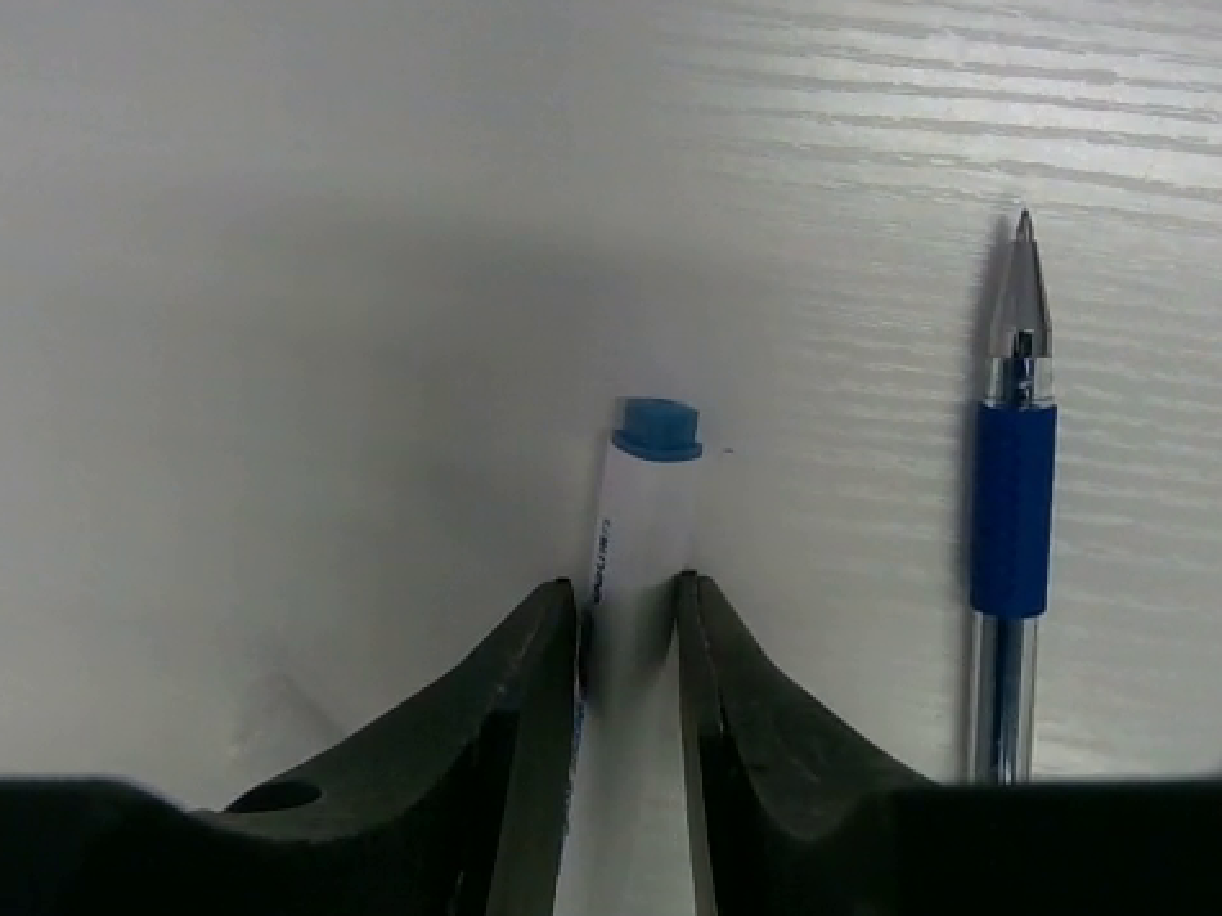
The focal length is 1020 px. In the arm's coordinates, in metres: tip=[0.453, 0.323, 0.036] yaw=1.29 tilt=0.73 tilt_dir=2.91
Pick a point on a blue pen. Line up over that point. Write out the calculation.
Blue pen: pixel (1012, 479)
Where the gripper would land: (625, 599)
Offset right in the image ≈ 0.053 m
Offset up in the image ≈ 0.018 m
Image right, in the arm's axes = (cos(yaw), sin(yaw)) = (cos(1.29), sin(1.29)) = (0.277, 0.961)
Image up, in the arm's axes = (-sin(yaw), cos(yaw)) = (-0.961, 0.277)
Move = offset right · image right + offset up · image up = 0.053 · (0.277, 0.961) + 0.018 · (-0.961, 0.277) = (-0.003, 0.056) m
New position = tip + move = (0.453, 0.323) + (-0.003, 0.056) = (0.450, 0.379) m
Distance to move = √((-0.003)² + 0.056²) = 0.056 m
Lined up already (within 0.02 m)? 0.056 ≥ 0.02, so no
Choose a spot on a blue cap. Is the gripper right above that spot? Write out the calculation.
Blue cap: pixel (659, 428)
Where the gripper would land: (625, 599)
Offset right in the image ≈ 0.005 m
Offset up in the image ≈ 0.025 m
Image right, in the arm's axes = (cos(yaw), sin(yaw)) = (cos(1.29), sin(1.29)) = (0.277, 0.961)
Image up, in the arm's axes = (-sin(yaw), cos(yaw)) = (-0.961, 0.277)
Move = offset right · image right + offset up · image up = 0.005 · (0.277, 0.961) + 0.025 · (-0.961, 0.277) = (-0.023, 0.012) m
New position = tip + move = (0.453, 0.323) + (-0.023, 0.012) = (0.430, 0.335) m
Distance to move = √((-0.023)² + 0.012²) = 0.026 m
Lined up (within 0.02 m)? 0.026 ≥ 0.02, so no
